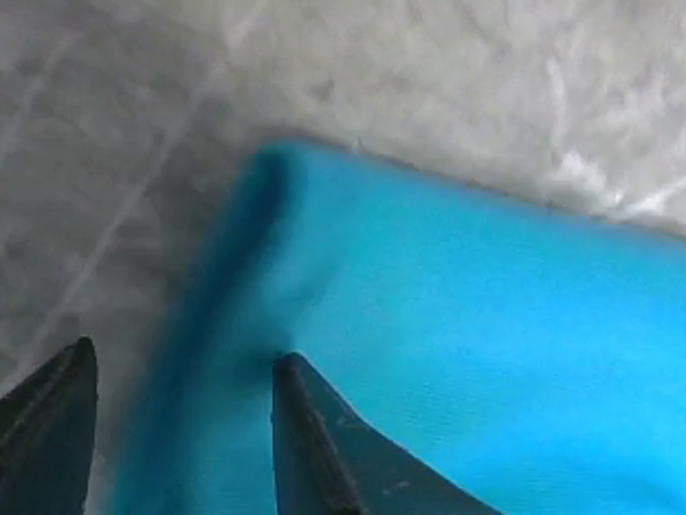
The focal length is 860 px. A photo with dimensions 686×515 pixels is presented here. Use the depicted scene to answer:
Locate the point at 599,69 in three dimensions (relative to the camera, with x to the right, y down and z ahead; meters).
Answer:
(0.047, -0.035, 0.167)

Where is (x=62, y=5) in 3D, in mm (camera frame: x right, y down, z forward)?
(-40, -36, 119)

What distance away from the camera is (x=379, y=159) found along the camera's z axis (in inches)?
6.13

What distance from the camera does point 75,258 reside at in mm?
139

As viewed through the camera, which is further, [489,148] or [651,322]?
[651,322]

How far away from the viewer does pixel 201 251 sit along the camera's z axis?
14.9 cm

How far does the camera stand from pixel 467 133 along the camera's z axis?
162 millimetres

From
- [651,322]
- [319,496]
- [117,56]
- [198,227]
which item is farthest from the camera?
[651,322]

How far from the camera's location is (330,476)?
0.091 metres

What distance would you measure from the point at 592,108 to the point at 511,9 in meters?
0.030

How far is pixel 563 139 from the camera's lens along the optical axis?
0.172 m

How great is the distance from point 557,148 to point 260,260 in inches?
2.53

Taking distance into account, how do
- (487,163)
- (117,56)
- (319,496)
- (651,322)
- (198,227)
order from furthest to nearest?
(651,322), (487,163), (198,227), (117,56), (319,496)

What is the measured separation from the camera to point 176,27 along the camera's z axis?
0.128 m

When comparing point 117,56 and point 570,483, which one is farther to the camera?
point 570,483

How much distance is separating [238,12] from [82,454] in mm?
73

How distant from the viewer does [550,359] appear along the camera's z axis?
18.4 cm

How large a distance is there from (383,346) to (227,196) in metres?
0.042

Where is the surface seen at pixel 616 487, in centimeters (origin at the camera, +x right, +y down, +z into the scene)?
(6.1, 5.2, 20.5)

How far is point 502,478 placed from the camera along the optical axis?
7.50 inches

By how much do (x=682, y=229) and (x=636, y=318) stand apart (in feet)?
0.080

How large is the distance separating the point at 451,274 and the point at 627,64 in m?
0.051
